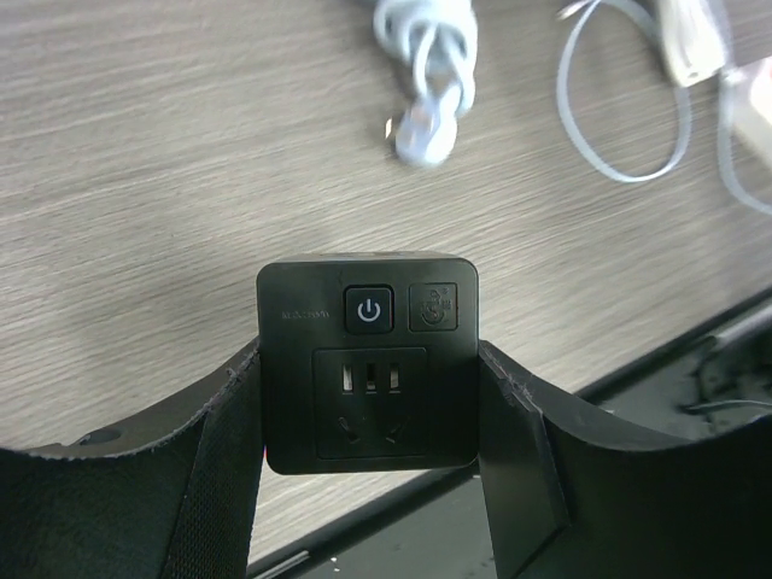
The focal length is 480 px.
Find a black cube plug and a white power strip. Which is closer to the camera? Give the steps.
Black cube plug: pixel (368, 334), depth ≈ 12.4 cm
White power strip: pixel (752, 101), depth ≈ 39.1 cm
Compare the depths: 12.4 < 39.1
Closer to the camera: black cube plug
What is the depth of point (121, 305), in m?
0.249
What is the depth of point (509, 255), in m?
0.335
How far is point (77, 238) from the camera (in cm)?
24.2
